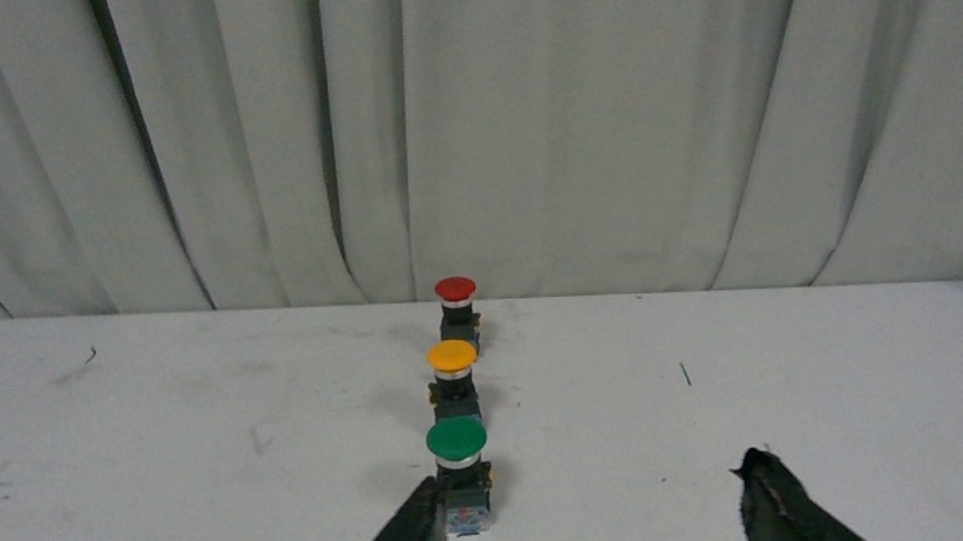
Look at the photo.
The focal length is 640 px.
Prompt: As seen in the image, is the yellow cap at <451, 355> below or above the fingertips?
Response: above

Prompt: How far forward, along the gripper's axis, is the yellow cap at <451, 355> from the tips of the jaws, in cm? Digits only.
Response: 34.1

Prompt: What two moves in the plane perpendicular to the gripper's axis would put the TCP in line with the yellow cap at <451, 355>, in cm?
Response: 5.7 to the left; 18.5 down

